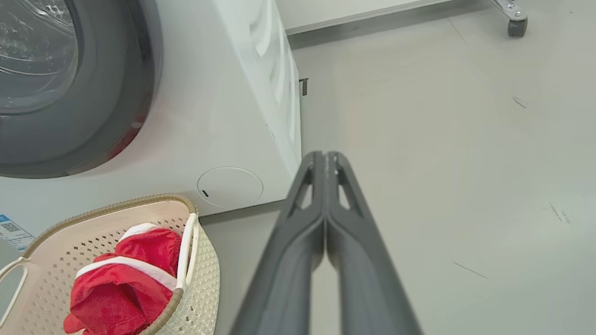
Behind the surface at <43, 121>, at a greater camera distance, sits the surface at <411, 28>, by 51.3 centimeters.
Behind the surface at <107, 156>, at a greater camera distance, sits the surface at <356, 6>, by 46.3 centimeters.
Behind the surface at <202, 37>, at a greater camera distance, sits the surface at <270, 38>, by 23.1 centimeters.
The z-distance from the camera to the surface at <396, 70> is 87.3 centimeters.
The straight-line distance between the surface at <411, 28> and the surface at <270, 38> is 53.8 centimeters.
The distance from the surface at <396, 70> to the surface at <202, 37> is 58.7 centimeters.
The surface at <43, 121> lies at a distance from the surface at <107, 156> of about 9.5 centimeters.
